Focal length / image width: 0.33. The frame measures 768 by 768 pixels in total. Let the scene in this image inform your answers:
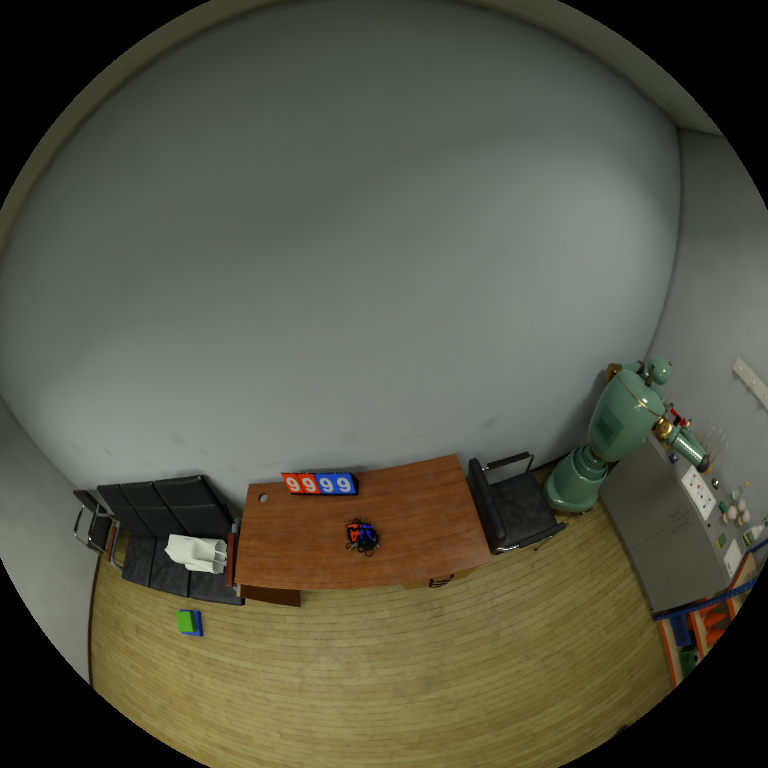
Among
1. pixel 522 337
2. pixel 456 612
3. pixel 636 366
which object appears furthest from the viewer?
pixel 456 612

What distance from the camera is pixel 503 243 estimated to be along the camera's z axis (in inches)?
27.30

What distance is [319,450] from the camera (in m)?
1.18

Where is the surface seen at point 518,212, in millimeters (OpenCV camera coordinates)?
(446, -568, 624)

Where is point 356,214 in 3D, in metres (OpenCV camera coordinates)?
(-0.076, -0.471, 0.596)

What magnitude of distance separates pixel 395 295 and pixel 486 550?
1.07 metres

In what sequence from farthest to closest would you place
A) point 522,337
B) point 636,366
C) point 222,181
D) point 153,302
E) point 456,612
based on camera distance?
point 456,612
point 636,366
point 522,337
point 153,302
point 222,181

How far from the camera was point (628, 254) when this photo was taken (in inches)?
28.32

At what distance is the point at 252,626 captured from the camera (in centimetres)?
107.5

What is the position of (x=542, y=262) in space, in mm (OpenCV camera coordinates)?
(592, -454, 744)

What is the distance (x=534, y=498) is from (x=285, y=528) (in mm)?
1413

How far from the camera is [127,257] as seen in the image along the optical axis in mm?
466

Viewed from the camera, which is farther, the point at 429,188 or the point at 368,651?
the point at 368,651

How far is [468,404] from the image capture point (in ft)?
3.74

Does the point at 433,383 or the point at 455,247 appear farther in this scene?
the point at 433,383

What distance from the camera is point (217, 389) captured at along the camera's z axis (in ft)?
2.85

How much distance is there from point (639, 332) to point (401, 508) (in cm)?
187.4

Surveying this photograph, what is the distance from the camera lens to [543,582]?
1123mm

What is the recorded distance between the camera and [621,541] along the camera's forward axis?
109.1 cm

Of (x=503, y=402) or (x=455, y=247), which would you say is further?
(x=503, y=402)

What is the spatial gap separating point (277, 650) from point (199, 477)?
4.493ft

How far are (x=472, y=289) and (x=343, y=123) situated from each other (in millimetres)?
668

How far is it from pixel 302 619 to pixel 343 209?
2252 millimetres
